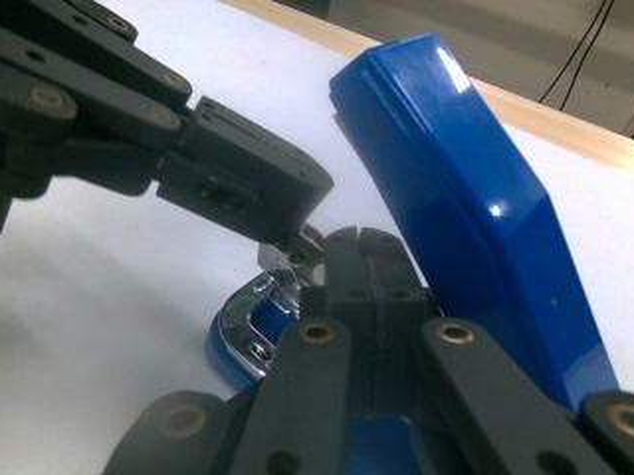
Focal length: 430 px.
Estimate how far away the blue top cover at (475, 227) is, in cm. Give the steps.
Real size: about 2.5 cm
Edge pixels: (416, 260), (544, 190)
Apparent size = sqrt((544 - 416)^2 + (260 - 190)^2) = 146 px
Depth = focal length * real size / apparent size = 430 * 2.5 / 146 = 7.4 cm
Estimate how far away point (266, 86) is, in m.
0.282
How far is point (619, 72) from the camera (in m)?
1.099
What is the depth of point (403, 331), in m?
0.070
